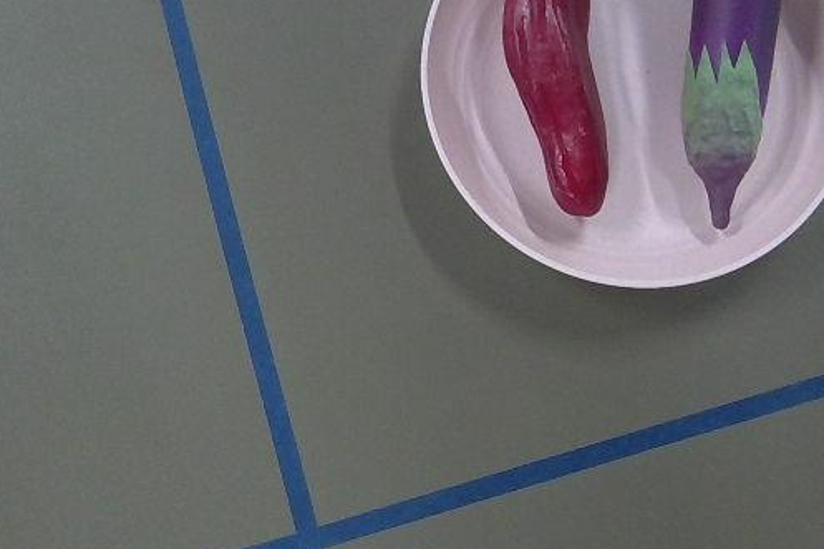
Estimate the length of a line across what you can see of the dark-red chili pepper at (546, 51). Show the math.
True span: about 3.8 cm
Opposite edges: (505, 53), (589, 49)
Span in pixels = sqrt((589 - 505)^2 + (53 - 49)^2) = 84 px
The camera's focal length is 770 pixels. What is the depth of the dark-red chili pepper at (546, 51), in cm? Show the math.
Distance from the camera = focal length * true span / span in pixels = 770 * 3.8 / 84 = 34.8 cm
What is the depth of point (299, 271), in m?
0.368
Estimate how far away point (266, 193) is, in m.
0.373
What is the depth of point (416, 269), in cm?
36.7
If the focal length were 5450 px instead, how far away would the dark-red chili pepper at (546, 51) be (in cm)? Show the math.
Distance from the camera = focal length * true span / span in pixels = 5450 * 3.8 / 84 = 246.5 cm
